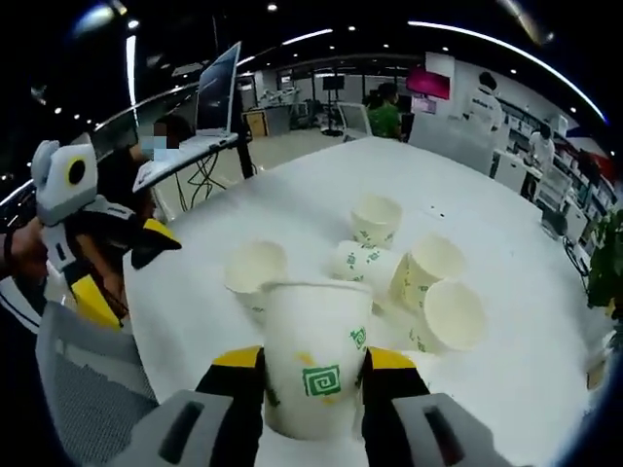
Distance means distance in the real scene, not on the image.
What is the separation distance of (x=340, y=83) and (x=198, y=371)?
4.19 metres

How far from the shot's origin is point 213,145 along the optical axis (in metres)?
0.37

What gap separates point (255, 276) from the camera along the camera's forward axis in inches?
7.49

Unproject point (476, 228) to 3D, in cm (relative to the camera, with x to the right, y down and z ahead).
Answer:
(38.3, -4.4, 36.3)

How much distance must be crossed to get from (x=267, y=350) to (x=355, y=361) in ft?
0.14

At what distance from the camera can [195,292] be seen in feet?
0.90

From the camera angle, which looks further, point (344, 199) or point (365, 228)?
point (344, 199)

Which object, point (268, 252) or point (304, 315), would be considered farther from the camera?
point (268, 252)

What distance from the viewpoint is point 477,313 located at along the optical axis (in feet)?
0.45

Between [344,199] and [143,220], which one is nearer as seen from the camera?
[143,220]

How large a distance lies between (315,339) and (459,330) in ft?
0.46

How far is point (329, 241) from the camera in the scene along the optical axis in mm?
348

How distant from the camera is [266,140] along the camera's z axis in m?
3.76

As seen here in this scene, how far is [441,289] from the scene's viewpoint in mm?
163

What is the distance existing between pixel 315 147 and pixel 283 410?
3476mm

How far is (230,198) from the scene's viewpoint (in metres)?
0.49

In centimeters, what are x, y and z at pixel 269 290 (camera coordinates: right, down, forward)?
(-2.1, 2.1, 9.5)

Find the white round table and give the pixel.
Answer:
[506, 233]
